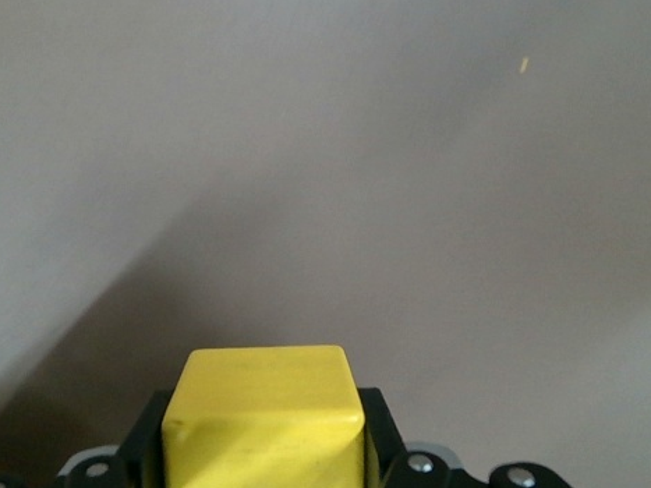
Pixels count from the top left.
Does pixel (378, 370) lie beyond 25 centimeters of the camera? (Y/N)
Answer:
Y
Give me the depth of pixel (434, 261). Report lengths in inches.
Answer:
16.0 inches
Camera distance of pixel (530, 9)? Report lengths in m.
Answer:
0.364 meters
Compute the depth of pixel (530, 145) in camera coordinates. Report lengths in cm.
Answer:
39.4 centimeters
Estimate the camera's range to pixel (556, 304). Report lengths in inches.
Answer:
17.2 inches
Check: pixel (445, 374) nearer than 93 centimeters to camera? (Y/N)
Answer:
Y
